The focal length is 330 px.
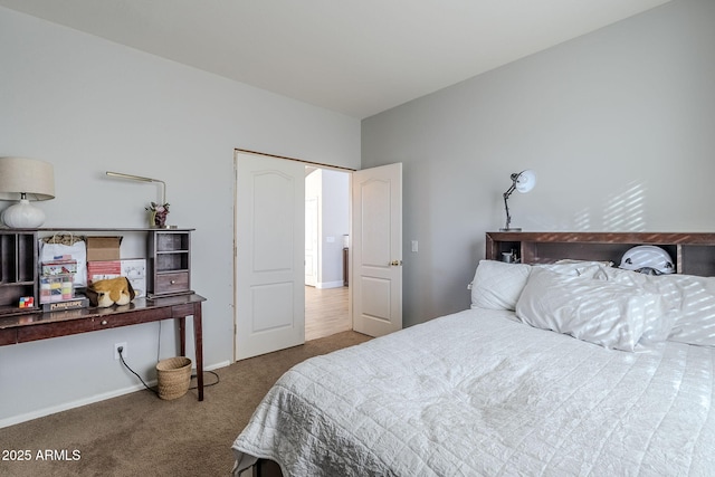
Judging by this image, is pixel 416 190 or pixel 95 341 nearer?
pixel 95 341

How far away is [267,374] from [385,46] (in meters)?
2.89

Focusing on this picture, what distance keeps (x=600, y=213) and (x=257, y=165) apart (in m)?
2.94

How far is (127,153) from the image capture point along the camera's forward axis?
8.54 feet

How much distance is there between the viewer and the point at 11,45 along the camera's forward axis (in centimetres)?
217

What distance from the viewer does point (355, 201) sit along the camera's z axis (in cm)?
409

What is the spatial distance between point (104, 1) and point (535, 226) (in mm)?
3375

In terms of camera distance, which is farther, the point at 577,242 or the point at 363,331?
the point at 363,331

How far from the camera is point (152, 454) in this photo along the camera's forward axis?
1.88 meters

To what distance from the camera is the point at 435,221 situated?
344cm

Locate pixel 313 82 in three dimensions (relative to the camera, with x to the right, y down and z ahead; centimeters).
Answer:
(-42, -149, 317)

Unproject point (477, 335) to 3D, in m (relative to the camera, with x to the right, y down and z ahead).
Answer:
(0.63, 0.51, 1.74)

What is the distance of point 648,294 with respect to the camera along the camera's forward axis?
5.50 ft

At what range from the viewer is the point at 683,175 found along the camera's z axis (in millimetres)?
2043

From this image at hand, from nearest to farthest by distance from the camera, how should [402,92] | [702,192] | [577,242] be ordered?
[702,192]
[577,242]
[402,92]

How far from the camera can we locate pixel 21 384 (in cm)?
220

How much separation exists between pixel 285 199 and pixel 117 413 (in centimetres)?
224

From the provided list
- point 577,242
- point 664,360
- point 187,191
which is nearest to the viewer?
point 664,360

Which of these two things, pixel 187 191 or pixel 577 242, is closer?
pixel 577 242

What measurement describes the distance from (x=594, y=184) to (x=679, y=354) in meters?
1.30

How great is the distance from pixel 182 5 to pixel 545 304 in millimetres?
2870

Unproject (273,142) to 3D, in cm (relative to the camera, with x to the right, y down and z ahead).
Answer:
(-87, -100, 344)

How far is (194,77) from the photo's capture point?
2.94 metres
